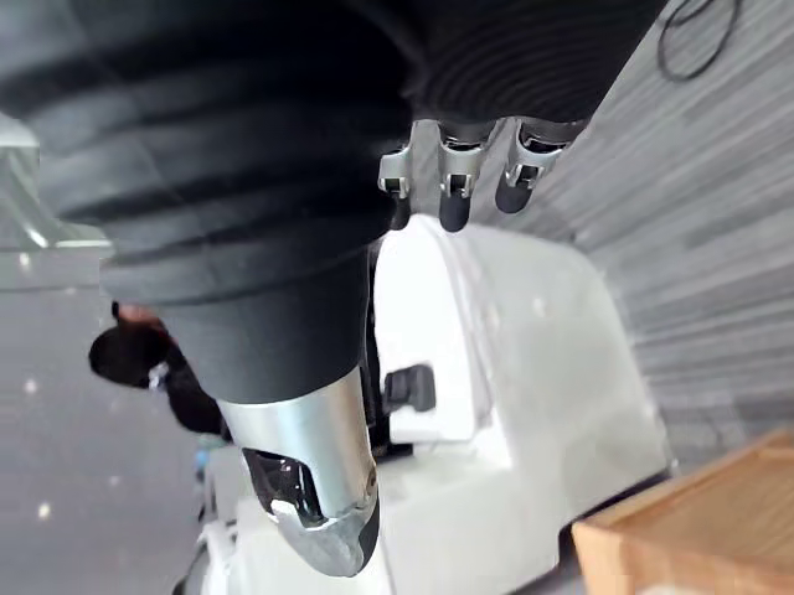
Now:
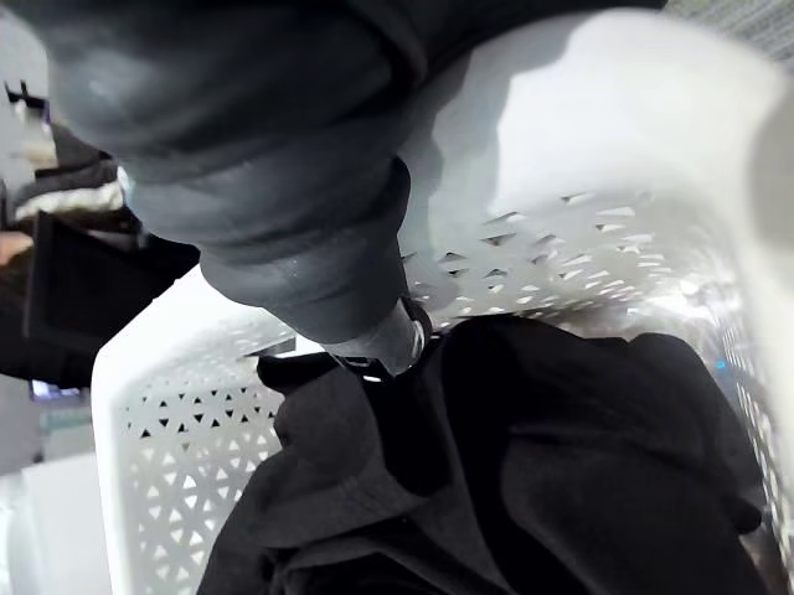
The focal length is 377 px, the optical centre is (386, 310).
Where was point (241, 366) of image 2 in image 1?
out of view
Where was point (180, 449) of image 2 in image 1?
out of view
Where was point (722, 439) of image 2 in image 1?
out of view
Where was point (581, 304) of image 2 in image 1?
out of view
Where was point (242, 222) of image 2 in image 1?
on the gripper
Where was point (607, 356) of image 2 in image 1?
out of view
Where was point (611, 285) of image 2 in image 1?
out of view
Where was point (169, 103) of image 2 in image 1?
on the gripper
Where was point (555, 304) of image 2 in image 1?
out of view
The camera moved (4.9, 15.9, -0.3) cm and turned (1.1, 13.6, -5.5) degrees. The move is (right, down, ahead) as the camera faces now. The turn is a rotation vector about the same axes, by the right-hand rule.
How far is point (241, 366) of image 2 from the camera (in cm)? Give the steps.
In image 1: out of view, so can't triangulate
Depth by eye ≈ 19.6 cm
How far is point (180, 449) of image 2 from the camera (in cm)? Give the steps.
In image 1: out of view, so can't triangulate
Depth by eye ≈ 19.9 cm
